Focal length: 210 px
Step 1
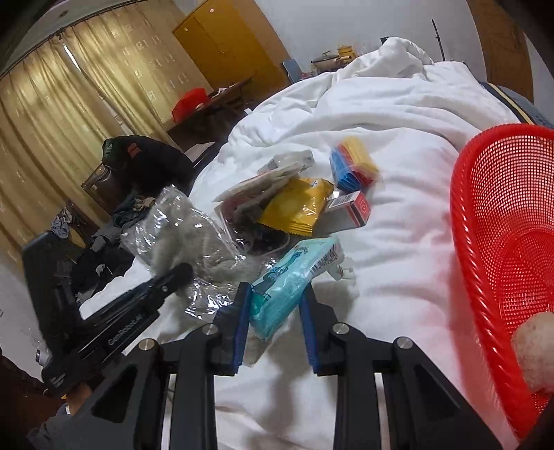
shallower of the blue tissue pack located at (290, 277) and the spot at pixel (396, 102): blue tissue pack located at (290, 277)
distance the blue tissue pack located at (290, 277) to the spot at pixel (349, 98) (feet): 1.8
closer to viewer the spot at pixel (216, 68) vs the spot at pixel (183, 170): spot at pixel (183, 170)
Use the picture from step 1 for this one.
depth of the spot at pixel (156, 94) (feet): 5.1
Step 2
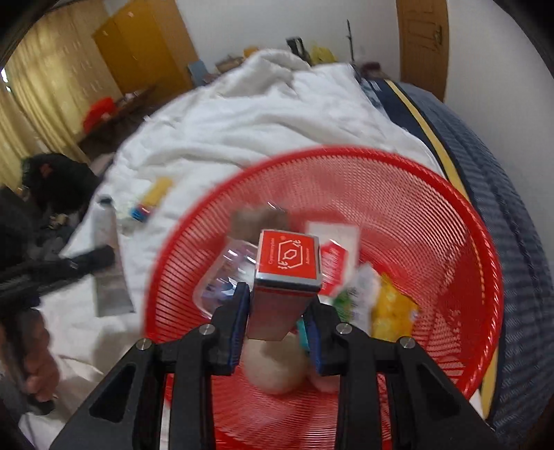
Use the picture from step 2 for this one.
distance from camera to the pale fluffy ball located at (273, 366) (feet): 0.5
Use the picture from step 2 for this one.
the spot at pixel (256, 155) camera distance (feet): 1.1
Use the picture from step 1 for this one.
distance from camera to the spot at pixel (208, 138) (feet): 6.8
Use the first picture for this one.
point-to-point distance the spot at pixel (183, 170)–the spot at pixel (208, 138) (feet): 3.5
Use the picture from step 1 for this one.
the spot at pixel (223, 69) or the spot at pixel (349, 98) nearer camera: spot at pixel (349, 98)
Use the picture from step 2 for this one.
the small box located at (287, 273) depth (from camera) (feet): 0.3
